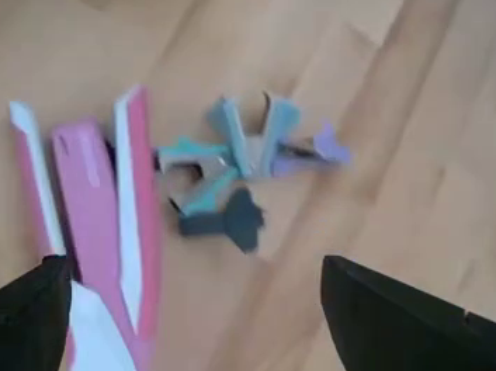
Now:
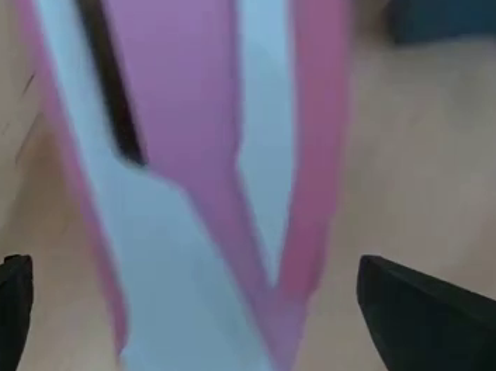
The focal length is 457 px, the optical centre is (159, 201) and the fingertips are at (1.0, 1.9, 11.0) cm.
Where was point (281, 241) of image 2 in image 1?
[138, 315]
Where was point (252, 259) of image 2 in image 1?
[127, 324]
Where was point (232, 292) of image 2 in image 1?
[120, 339]
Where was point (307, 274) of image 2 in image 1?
[149, 329]
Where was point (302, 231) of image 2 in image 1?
[146, 310]
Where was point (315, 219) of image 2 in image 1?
[150, 308]
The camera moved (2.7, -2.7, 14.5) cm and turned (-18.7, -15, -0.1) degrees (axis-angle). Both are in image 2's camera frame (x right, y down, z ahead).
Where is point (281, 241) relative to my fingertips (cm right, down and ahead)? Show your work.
Same point in image 1: (138, 315)
Lens distortion: small
With the camera's turn undone = (138, 315) rotated by (18.7, 15, 0.1) degrees = (259, 164)
Shift in y = 164 - 241 = -77 px
Pixels from centre = 164 - 201 = -37 px
Depth = (focal length · move down - pixels from centre · move ahead) / shift = (457 · (-2.7) - (-37) · 14.5) / (-77) = (-1233.9 - (-536.5)) / (-77) = -697.4 / (-77) = 9.1 cm
Right of the camera = (x - centre x) · depth / focal length = (281 - 159) · 9.1 / 457 = 2.4 cm
Down from the camera = (y - centre y) · depth / focal length = (241 - 201) · 9.1 / 457 = 0.8 cm
From the fingertips = (right, down, depth) - fingertips = (2.4, 0.8, 9.1) - (1.0, 1.9, 11.0) = (1.4, -1.1, -1.9) cm
Would the fingertips close on that exact spot? maybe
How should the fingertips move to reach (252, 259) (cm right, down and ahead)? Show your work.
Same point in image 1: (127, 324)
Lens distortion: small
With the camera's turn undone = (127, 324) rotated by (18.7, 15, 0.1) degrees = (248, 172)
Shift in y = 172 - 259 = -87 px
Pixels from centre = 172 - 201 = -29 px
Depth = (focal length · move down - pixels from centre · move ahead) / shift = (457 · (-2.7) - (-29) · 14.5) / (-87) = (-1233.9 - (-420.5)) / (-87) = -813.4 / (-87) = 9.3 cm
Right of the camera = (x - centre x) · depth / focal length = (252 - 159) · 9.3 / 457 = 1.9 cm
Down from the camera = (y - centre y) · depth / focal length = (259 - 201) · 9.3 / 457 = 1.2 cm
From the fingertips = (right, down, depth) - fingertips = (1.9, 1.2, 9.3) - (1.0, 1.9, 11.0) = (0.9, -0.7, -1.7) cm
Would the fingertips close on that exact spot? maybe
